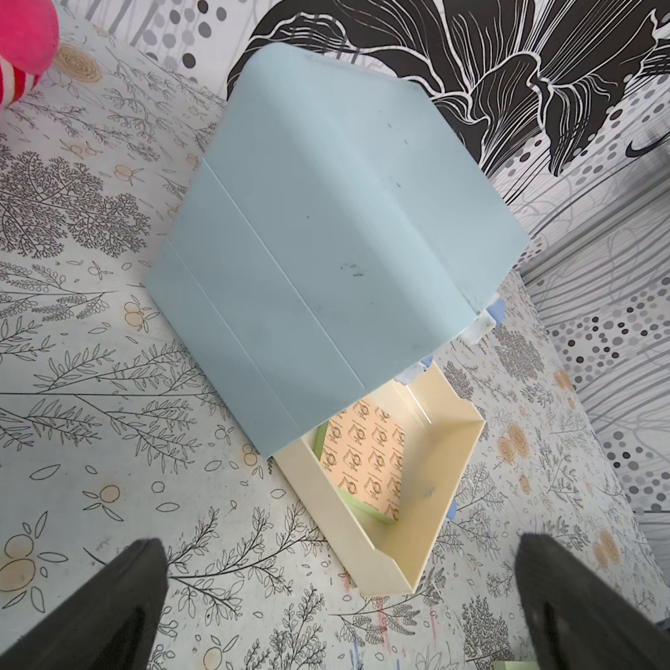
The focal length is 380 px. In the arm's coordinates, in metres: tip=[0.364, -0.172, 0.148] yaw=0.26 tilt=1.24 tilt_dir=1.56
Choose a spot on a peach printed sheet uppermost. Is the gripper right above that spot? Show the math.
Peach printed sheet uppermost: pixel (368, 458)
Spot straight below the gripper: (154, 606)
Offset right in the picture ≈ 0.127 m
Offset up in the picture ≈ 0.093 m
Picture right, in the arm's axes = (cos(yaw), sin(yaw)) = (cos(0.26), sin(0.26)) = (0.966, 0.257)
Picture up, in the arm's axes = (-sin(yaw), cos(yaw)) = (-0.257, 0.966)
Move = offset right × picture right + offset up × picture up = 0.127 × (0.966, 0.257) + 0.093 × (-0.257, 0.966) = (0.099, 0.122) m
Target = tip + move = (0.364, -0.172) + (0.099, 0.122) = (0.463, -0.050) m
Distance to move = √(0.099² + 0.122²) = 0.157 m
Lined up (within 0.02 m)? 0.157 ≥ 0.02, so no
